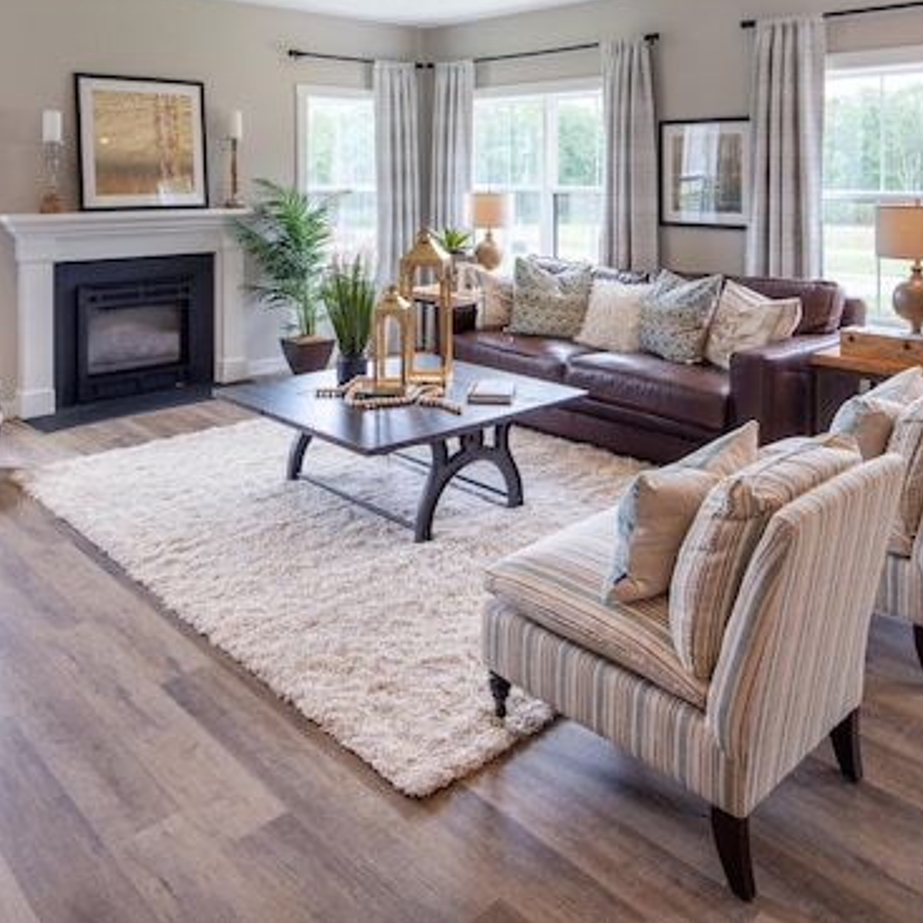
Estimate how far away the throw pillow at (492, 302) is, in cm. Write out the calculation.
Endpoints: (494, 271), (494, 329)
True size: about 36.9 cm
Apparent size = 329 - 271 = 58 px
Focal length: about 990 px
Distance from the camera = focal length * true size / apparent size = 990 * 36.9 / 58 = 629.8 cm
